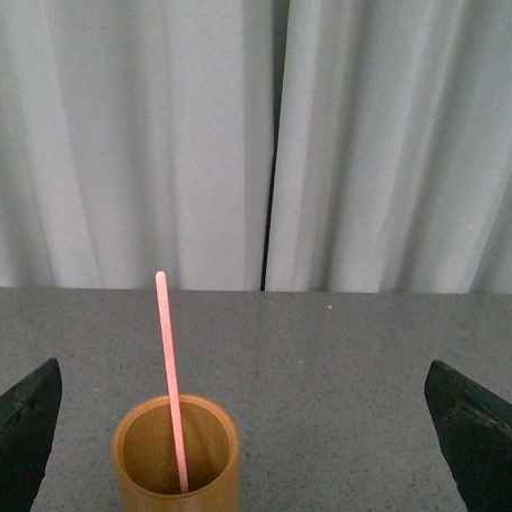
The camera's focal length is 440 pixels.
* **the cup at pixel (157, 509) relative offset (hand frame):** left: 3.1 centimeters, down: 17.2 centimeters, forward: 7.4 centimeters
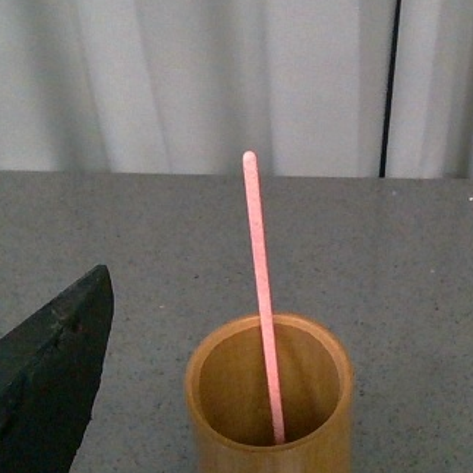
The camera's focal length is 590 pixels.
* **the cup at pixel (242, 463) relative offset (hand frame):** left: 3.0 centimeters, down: 17.2 centimeters, forward: 7.4 centimeters
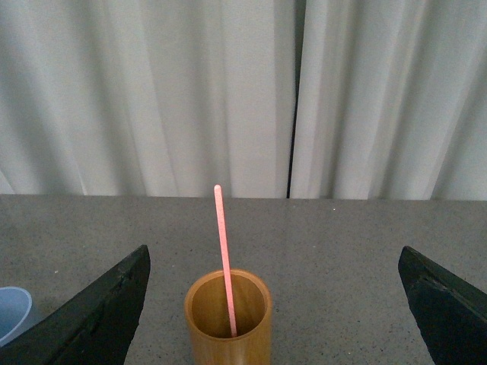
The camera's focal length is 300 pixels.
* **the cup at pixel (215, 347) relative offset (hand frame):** left: 3.1 centimeters, down: 17.1 centimeters, forward: 7.3 centimeters
